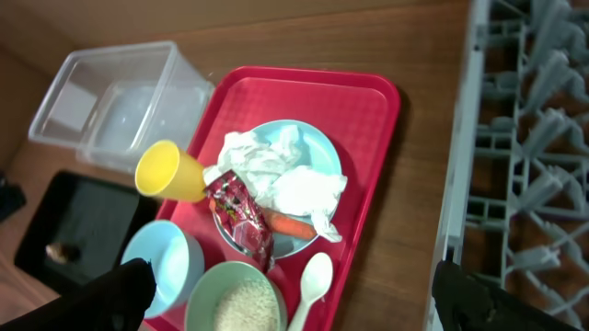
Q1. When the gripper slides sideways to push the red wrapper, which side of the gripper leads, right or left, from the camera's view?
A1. left

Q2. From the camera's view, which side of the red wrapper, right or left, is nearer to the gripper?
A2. right

